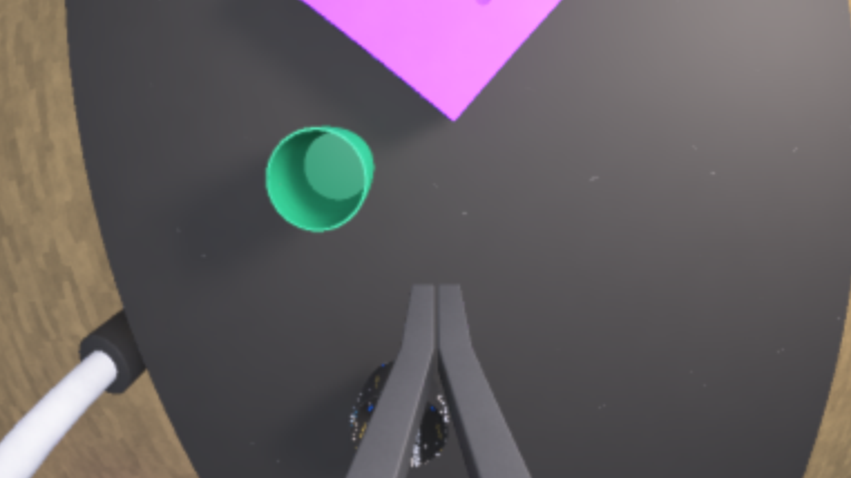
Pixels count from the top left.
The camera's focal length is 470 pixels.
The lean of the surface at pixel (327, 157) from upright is 90°.
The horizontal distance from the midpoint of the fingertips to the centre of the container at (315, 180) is 4 inches.
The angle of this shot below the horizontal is 75°.
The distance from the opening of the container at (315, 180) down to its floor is 4 inches.
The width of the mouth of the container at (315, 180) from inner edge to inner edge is 3 inches.
